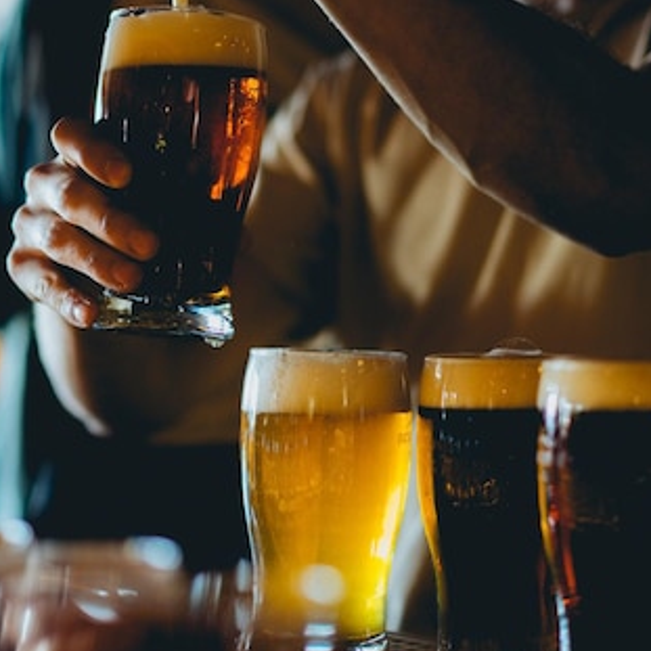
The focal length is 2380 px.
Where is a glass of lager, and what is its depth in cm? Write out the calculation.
Location: (183, 158)
Edges: (183, 333), (187, 7)
Apparent span = √((187 - 183)² + (333 - 7)²) = 326 px
Physical span ≈ 15.0 cm
Depth = focal length · physical span / apparent span = 2380 · 15.0 / 326 = 109.5 cm
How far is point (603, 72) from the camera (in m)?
1.305
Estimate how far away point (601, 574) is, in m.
0.884
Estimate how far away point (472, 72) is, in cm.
124.5
